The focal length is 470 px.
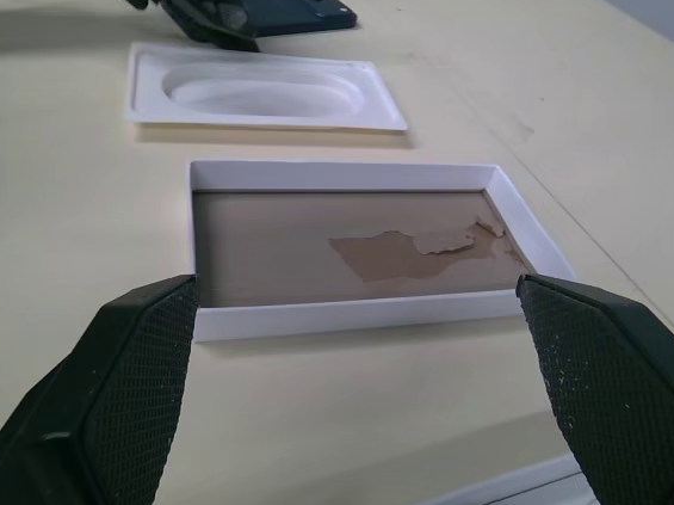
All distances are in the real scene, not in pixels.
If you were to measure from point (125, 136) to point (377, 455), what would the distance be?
220 mm

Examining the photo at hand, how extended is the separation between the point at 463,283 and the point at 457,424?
0.256 feet

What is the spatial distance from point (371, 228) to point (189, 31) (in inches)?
8.72

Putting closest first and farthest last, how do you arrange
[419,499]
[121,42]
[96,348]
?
[96,348] → [419,499] → [121,42]

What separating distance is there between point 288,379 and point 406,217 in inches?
4.88

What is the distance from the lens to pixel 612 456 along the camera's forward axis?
0.072 metres

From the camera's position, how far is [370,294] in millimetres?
225

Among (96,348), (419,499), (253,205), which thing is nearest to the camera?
(96,348)

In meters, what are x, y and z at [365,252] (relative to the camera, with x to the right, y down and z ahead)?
(0.015, 0.000, 0.244)

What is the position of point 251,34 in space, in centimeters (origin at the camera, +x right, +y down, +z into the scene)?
(-6.4, -16.3, 35.0)

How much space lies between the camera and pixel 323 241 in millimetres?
243

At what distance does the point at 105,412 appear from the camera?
0.059 metres

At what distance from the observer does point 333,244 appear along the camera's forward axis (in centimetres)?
24.3

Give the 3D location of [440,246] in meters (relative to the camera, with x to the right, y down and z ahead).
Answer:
(0.056, -0.003, 0.259)

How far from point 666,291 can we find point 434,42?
1.013ft

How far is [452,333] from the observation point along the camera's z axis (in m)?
0.220

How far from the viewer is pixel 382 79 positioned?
0.375m

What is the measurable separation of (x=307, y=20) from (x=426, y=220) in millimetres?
243

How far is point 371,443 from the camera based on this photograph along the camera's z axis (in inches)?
6.92

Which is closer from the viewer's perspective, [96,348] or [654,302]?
[96,348]

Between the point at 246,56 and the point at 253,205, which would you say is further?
the point at 246,56

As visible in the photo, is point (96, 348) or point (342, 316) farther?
point (342, 316)

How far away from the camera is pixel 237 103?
31.8cm
